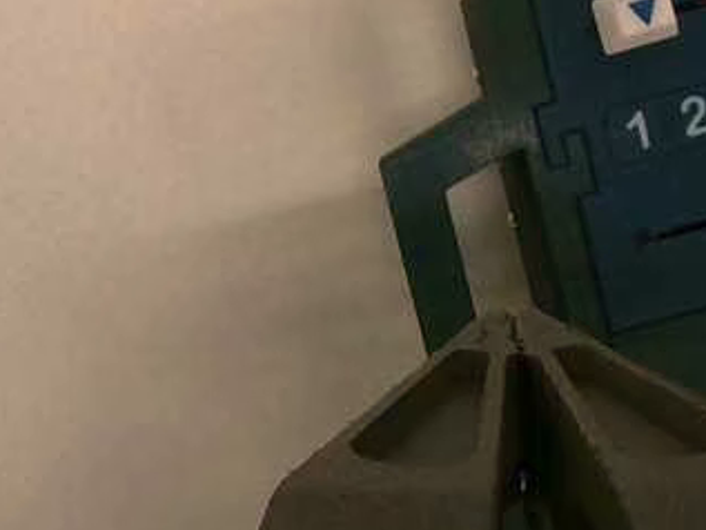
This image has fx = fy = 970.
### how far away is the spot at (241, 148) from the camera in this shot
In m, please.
Roughly 0.335 m.

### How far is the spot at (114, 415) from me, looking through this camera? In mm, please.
I'd say 351 mm.

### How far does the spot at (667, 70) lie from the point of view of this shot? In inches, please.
I'd say 9.4 in.

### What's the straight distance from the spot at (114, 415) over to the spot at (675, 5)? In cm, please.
Best guess: 23.3 cm.

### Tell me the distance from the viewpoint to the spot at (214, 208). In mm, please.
Looks like 338 mm.

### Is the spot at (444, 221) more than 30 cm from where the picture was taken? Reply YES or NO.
NO

